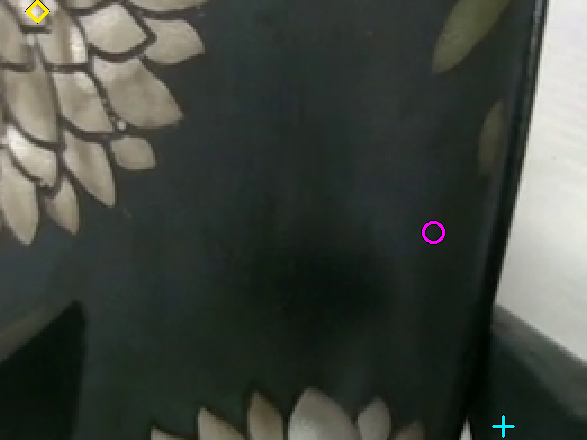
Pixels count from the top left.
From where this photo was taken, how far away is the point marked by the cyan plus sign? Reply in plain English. Close to 11.8 centimeters.
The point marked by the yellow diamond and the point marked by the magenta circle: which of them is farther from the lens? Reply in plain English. Farther: the point marked by the yellow diamond
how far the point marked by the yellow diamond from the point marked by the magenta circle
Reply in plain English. I'd say 9.9 centimeters.
